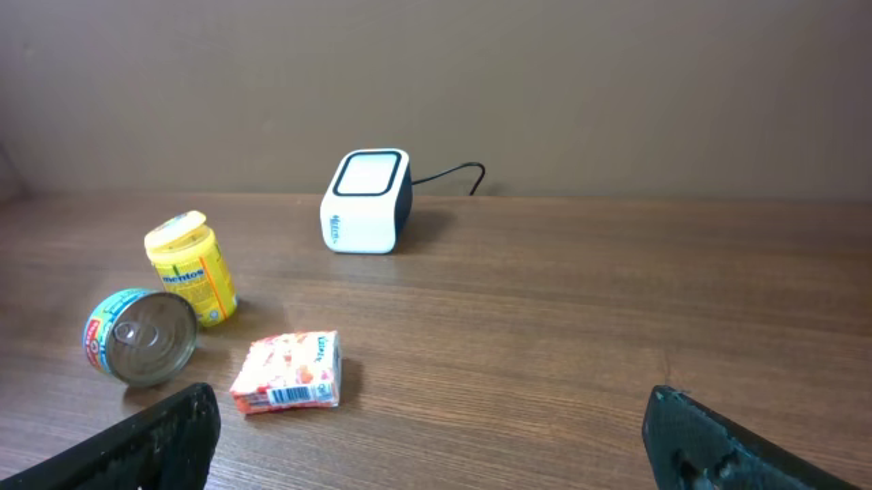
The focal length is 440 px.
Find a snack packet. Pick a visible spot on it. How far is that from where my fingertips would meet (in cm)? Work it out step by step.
Where the fingertips would meet: at (431, 405), depth ≈ 9.5 cm
Snack packet: at (289, 379), depth ≈ 30.9 cm
Forward = object depth − fingertip depth = 30.9 − 9.5 = 21.4 cm
Right of the fingertips ≈ -10.0 cm
Down from the fingertips ≈ 6.0 cm
Distance = √(forward² + right² + down²) = √(21.4² + (-10.0)² + 6.0²) = 24.4 cm
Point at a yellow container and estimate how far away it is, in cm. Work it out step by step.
Pixel: (183, 251)
Edges: (168, 220), (220, 321)
Size in the image = √((220 − 168)² + (321 − 220)²) = 114 px
Physical size ≈ 10.3 cm
Depth = focal length × physical size ÷ size in the image = 440 × 10.3 ÷ 114 = 39.8 cm
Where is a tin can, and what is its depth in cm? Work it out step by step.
Pixel: (141, 325)
Edges: (140, 289), (140, 385)
Size in the image = 385 − 289 = 96 px
Physical size ≈ 7.5 cm
Depth = focal length × physical size ÷ size in the image = 440 × 7.5 ÷ 96 = 34.4 cm
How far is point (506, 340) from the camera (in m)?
0.366
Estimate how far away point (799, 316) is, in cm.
35.7
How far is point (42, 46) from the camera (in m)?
0.718
